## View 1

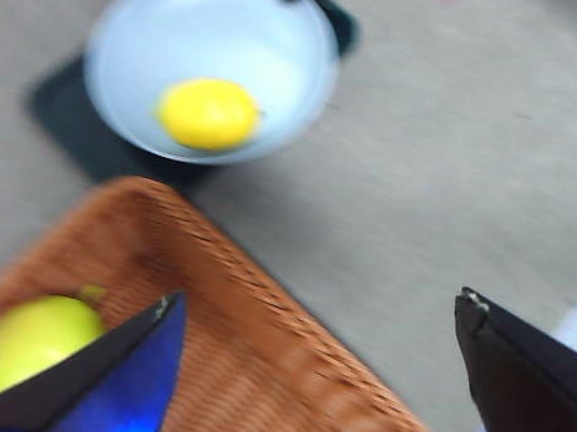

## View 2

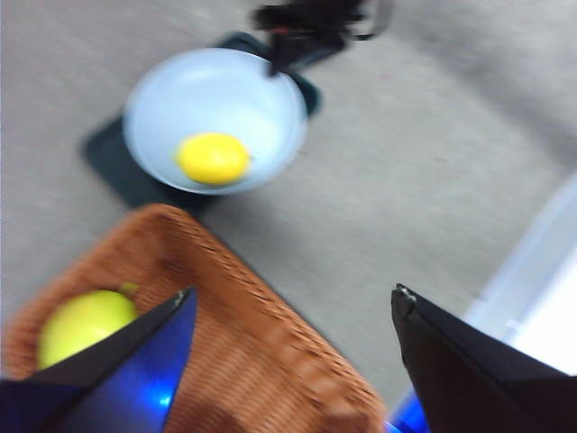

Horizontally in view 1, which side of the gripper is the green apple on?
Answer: left
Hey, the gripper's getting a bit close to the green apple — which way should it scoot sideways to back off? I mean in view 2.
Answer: right
